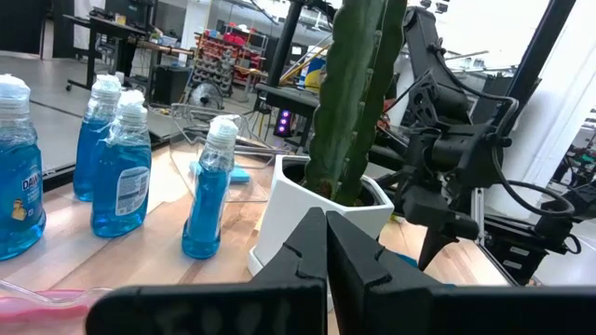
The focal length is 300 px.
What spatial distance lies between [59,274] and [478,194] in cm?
79.2

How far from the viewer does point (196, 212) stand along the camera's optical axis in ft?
1.134

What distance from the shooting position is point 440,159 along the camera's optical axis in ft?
1.298

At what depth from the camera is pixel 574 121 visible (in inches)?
110.88

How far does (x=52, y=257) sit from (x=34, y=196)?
2.63 inches

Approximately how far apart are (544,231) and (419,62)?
0.609 metres

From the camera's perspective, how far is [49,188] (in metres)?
0.424

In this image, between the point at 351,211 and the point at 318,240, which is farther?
the point at 351,211

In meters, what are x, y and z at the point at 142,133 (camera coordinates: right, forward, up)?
(-0.186, 0.354, 0.044)

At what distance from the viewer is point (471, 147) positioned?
35.5 cm

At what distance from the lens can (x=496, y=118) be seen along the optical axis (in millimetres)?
348

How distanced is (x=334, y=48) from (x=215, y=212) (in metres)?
0.220

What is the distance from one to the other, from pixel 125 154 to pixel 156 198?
0.491 feet

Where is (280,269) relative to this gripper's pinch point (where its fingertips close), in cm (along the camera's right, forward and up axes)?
(-1.4, -4.5, -0.2)

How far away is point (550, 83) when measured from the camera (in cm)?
299.7

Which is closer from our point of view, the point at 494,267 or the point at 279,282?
the point at 279,282

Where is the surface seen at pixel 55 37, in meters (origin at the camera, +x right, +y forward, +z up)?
(-3.329, 4.050, 1.804)

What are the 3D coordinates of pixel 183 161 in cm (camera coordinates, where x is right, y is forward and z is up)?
(-23.6, 61.0, 1.8)

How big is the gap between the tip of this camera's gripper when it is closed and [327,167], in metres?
0.203

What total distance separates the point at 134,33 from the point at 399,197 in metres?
4.176

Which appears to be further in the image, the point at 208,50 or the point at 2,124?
the point at 208,50

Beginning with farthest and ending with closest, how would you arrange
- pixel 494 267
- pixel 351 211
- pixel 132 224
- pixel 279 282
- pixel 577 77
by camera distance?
pixel 577 77 > pixel 494 267 > pixel 132 224 > pixel 351 211 > pixel 279 282

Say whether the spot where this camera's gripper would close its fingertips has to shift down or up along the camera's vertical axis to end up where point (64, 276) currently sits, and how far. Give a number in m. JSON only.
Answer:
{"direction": "down", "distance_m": 0.087}

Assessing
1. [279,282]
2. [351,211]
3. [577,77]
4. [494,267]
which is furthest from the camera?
[577,77]

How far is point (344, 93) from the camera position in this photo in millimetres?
285

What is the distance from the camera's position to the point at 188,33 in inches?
176.35

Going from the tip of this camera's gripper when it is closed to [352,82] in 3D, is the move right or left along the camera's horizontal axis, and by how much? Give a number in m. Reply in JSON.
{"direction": "right", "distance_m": 0.038}
